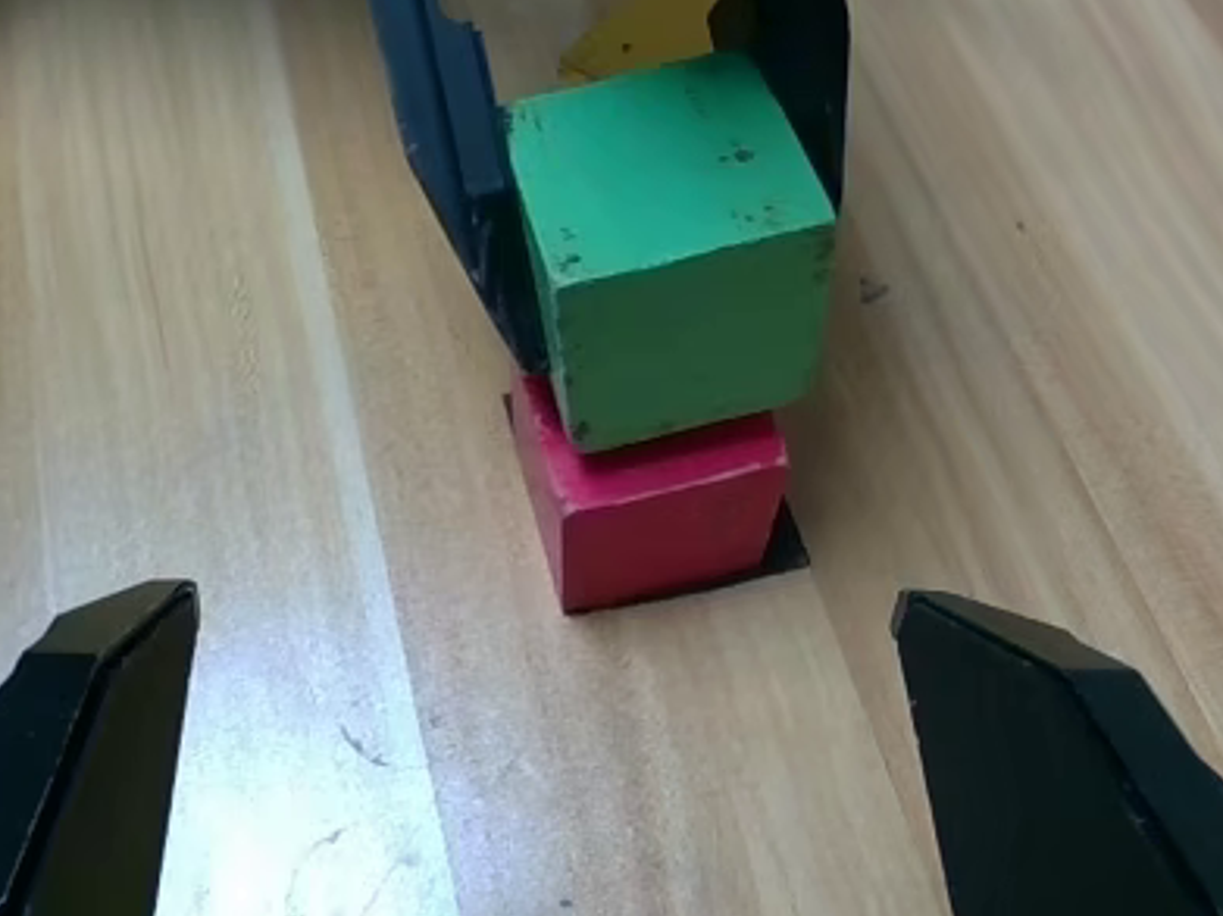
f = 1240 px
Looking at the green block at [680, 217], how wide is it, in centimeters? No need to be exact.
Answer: 4 cm.
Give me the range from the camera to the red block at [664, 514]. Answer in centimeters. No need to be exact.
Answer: 21 cm.
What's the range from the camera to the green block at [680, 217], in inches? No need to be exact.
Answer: 7 in.
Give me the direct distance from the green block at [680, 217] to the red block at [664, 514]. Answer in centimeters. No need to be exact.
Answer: 5 cm.
